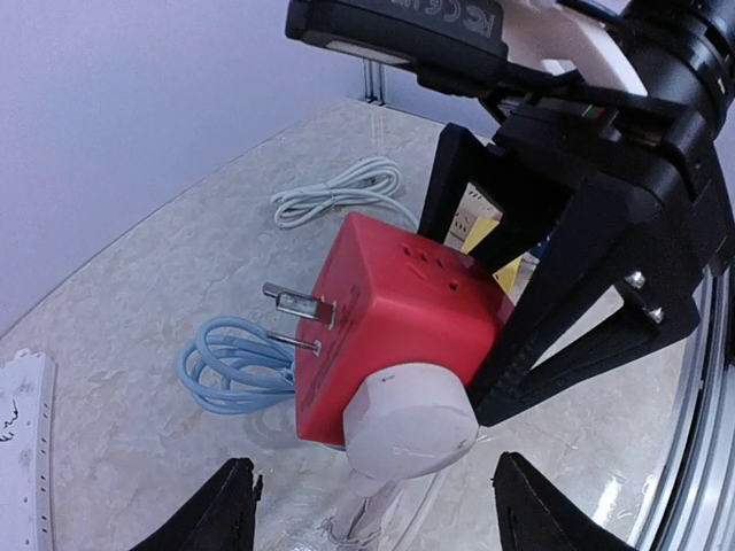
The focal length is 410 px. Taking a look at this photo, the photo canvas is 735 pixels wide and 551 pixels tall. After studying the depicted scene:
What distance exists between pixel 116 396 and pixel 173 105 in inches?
15.88

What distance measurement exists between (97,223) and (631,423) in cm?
68.7

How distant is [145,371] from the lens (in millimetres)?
371

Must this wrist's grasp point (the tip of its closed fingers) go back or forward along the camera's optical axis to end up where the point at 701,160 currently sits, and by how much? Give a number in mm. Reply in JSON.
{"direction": "back", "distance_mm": 24}

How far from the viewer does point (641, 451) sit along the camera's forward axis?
28.3 centimetres

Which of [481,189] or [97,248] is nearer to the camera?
[481,189]

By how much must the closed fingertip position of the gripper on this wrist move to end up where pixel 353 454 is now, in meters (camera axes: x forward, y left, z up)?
(0.003, 0.005, 0.005)

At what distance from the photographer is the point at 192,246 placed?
498 millimetres

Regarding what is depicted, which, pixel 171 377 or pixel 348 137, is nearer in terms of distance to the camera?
pixel 171 377

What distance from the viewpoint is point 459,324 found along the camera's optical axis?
10.4 cm

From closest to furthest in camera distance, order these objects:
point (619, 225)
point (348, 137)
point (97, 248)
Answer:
point (619, 225), point (97, 248), point (348, 137)

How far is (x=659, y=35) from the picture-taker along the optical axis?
3.48 inches

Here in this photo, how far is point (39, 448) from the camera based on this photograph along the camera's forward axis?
0.28m

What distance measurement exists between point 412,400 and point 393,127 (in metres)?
0.66

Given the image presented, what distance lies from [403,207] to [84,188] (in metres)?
0.43

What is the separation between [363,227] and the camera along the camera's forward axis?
0.13 m

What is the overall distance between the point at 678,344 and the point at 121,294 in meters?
0.66

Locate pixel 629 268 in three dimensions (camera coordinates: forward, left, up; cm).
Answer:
(8.0, -6.0, 0.2)

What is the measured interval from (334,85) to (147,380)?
2.106 feet

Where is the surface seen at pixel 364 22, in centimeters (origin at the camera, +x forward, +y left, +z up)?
(7.5, 0.1, 5.5)

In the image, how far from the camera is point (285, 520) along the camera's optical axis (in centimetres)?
27.5

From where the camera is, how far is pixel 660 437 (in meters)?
0.29

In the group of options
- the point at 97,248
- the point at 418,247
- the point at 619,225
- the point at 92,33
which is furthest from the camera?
the point at 97,248

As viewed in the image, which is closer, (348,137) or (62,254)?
(62,254)

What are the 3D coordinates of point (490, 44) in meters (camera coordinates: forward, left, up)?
(0.081, -0.028, 0.054)

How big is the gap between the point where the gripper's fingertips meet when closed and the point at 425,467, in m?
0.02

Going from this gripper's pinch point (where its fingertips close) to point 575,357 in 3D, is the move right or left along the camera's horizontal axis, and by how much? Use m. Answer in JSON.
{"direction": "right", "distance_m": 0.062}
